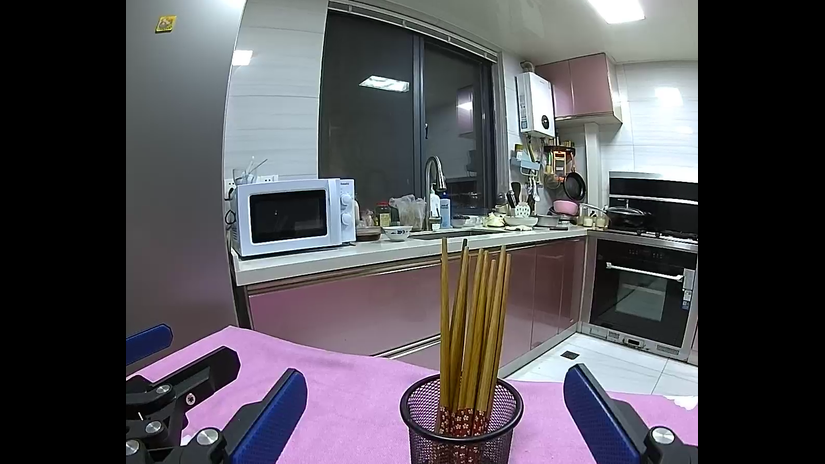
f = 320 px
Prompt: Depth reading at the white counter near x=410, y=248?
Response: Approx. 105.9 centimetres.

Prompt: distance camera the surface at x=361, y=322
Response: Approx. 96.7 centimetres.

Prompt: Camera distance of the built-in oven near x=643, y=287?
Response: Approx. 159.9 centimetres.

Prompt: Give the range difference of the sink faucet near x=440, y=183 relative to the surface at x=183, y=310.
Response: Approx. 93.6 centimetres.

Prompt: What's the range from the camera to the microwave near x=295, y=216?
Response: Approx. 101.5 centimetres.

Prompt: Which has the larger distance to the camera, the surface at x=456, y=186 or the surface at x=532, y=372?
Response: The surface at x=456, y=186.

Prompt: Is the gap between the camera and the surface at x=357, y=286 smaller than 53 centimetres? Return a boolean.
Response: False

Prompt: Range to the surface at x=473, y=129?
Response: Approx. 219.8 centimetres.

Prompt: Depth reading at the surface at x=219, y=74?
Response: Approx. 61.0 centimetres.

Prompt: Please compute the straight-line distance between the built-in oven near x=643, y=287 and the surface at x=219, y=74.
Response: Approx. 227.4 centimetres.

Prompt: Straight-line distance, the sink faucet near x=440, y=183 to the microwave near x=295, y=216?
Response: Approx. 74.9 centimetres.

